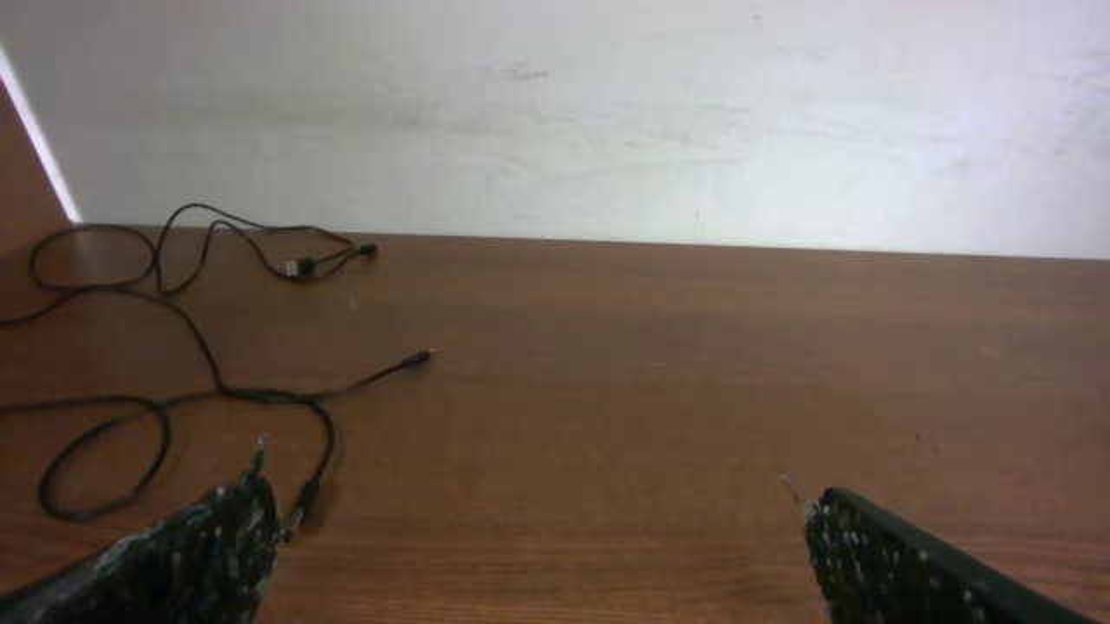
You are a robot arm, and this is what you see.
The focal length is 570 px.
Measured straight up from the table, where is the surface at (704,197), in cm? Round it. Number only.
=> 5
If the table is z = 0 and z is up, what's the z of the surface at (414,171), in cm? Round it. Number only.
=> 7
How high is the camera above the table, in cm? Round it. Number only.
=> 25
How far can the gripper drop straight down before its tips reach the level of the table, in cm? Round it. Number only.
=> 17
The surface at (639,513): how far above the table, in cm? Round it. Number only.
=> 0
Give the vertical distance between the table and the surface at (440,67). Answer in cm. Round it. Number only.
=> 17
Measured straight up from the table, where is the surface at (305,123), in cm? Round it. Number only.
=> 12
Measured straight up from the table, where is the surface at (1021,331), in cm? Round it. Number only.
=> 0
